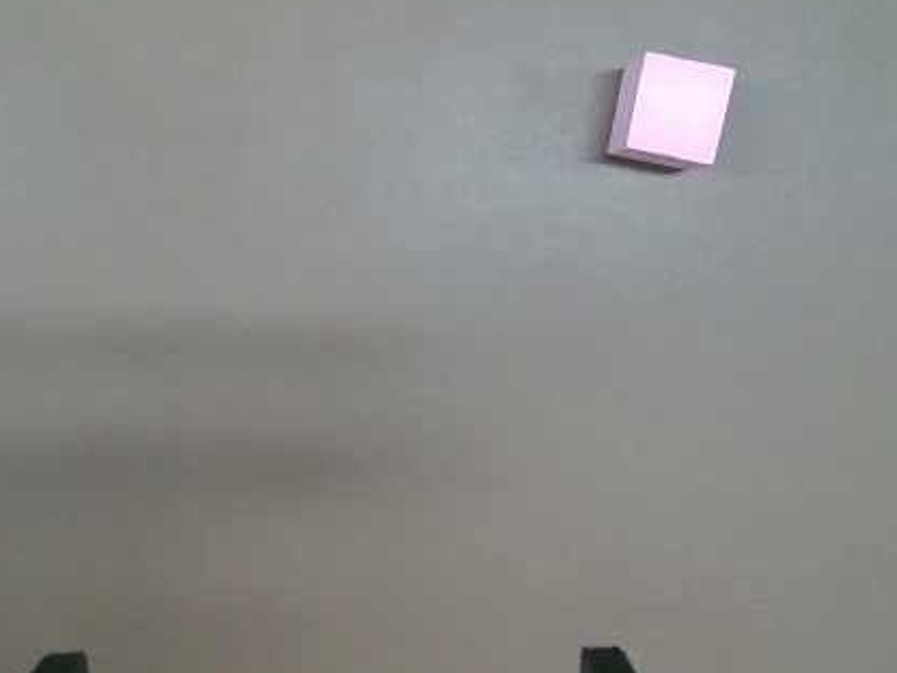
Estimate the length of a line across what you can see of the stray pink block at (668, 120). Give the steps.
Real size ≈ 6.8 cm
Opposite edges: (660, 165), (681, 59)
Size in pixels = √((681 − 660)² + (165 − 59)²) = 108 px
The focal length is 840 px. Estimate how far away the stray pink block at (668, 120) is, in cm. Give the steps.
Distance from the camera = focal length × real size ÷ size in pixels = 840 × 6.8 ÷ 108 = 52.9 cm
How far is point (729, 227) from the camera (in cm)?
60.7
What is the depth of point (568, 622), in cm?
66.2
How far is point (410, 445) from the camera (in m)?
0.642
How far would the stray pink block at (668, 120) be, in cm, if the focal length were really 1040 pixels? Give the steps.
Distance from the camera = focal length × real size ÷ size in pixels = 1040 × 6.8 ÷ 108 = 65.5 cm
